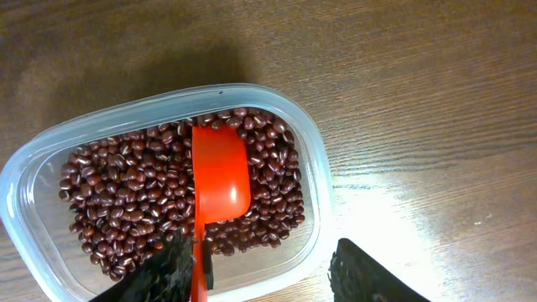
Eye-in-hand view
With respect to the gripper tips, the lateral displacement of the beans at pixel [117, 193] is 8.4 cm left.
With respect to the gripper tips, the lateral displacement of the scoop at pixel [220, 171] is 2.4 cm left.
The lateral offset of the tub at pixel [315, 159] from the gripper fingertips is 2.4 cm right.
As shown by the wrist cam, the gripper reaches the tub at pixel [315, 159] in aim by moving up.
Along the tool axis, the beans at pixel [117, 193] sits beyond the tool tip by 5.7 cm.
